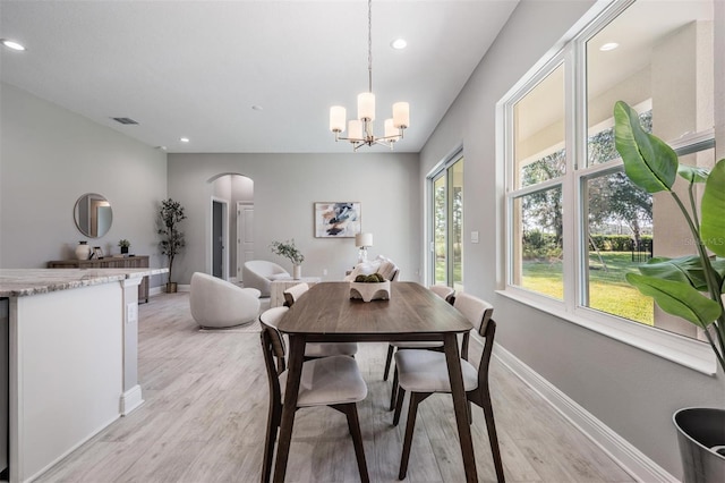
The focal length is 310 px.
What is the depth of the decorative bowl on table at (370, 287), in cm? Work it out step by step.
Endpoints: (349, 288), (390, 288)
Actual size ≈ 23.7 cm
Size in pixels = 390 - 349 = 41 px
Depth = focal length × actual size / size in pixels = 310 × 23.7 / 41 = 179.2 cm
